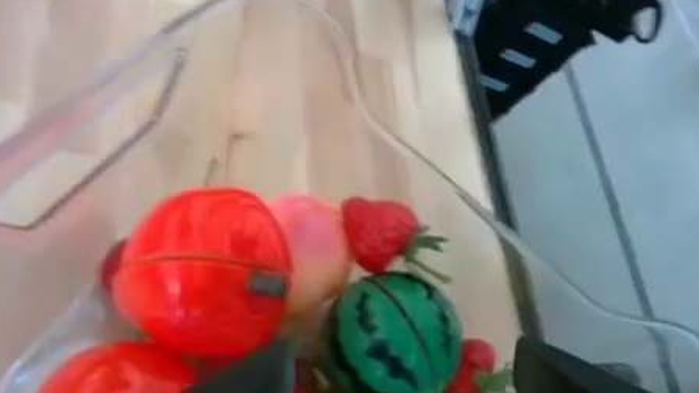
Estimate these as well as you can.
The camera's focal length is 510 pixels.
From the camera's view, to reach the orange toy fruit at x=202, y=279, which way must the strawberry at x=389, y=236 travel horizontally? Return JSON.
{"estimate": "left"}
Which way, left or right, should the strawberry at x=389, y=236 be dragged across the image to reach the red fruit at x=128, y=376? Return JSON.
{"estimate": "left"}
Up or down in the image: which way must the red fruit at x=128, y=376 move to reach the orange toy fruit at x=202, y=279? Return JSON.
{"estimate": "up"}
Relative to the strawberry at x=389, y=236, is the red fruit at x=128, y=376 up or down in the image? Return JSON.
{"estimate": "down"}
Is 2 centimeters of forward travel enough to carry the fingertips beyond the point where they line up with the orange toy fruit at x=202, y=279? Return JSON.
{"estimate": false}
